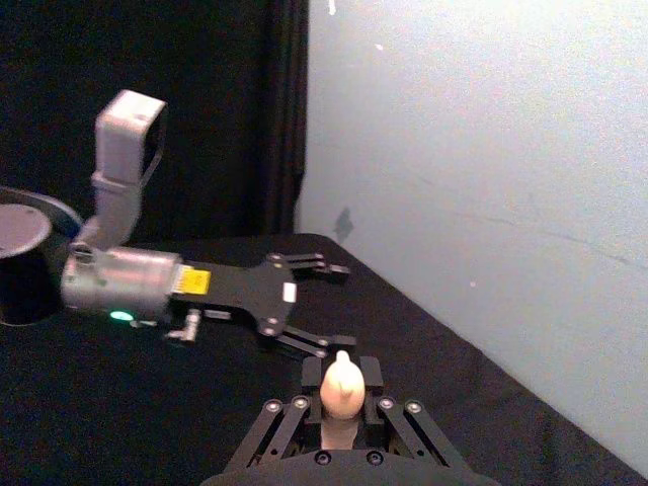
[request] By what amount is the surface at (x=226, y=97) deeper than the spoon at (x=341, y=383)? Give it in centimeters.
[reply] About 73.2 cm.
[request] Work out how far the surface at (x=545, y=206) is from the camera's viewpoint. Give it in centimeters.
[reply] About 42.0 cm.
[request] how far away is the surface at (x=425, y=167) from the camera in this shot
Give it in centimeters.
[reply] About 57.8 cm.
[request] Estimate the camera's range to the surface at (x=239, y=256). Give it in centimeters.
[reply] About 72.1 cm.
[request] Checking: how far is the spoon at (x=341, y=383) from the surface at (x=545, y=206)? Give it in centimeters.
[reply] About 37.5 cm.
[request] please estimate depth for the surface at (x=582, y=91)
Give it in centimeters.
[reply] About 37.8 cm.
[request] Report the depth value at the surface at (x=385, y=37). Give it in centimeters.
[reply] About 63.4 cm.
[request] Camera-to-surface at (x=545, y=264) range? Give it in centimeters.
[reply] About 42.5 cm.
